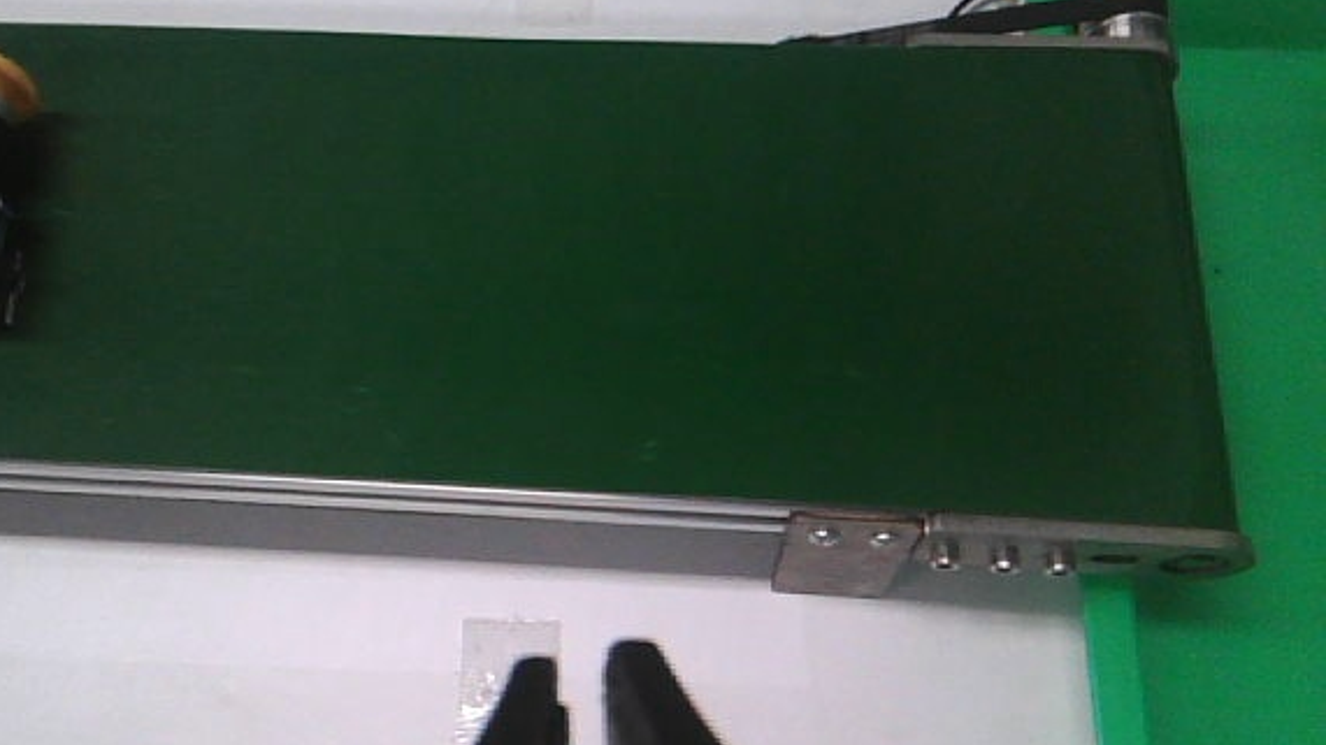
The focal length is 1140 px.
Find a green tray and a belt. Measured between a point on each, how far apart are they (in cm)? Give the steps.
Green tray: pixel (1234, 662), depth ~ 33.8 cm
Belt: pixel (539, 247), depth ~ 32.8 cm
Gap in the image plane ~ 23.6 cm
Depth gap = 33.8 - 32.8 = 1.0 cm
Total distance = sqrt(gap in the image plane**2 + depth gap**2) = sqrt(23.6**2 + 1.0**2) = 23.6 cm
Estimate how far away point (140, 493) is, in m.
0.324
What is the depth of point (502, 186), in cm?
33.6
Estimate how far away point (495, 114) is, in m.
0.346
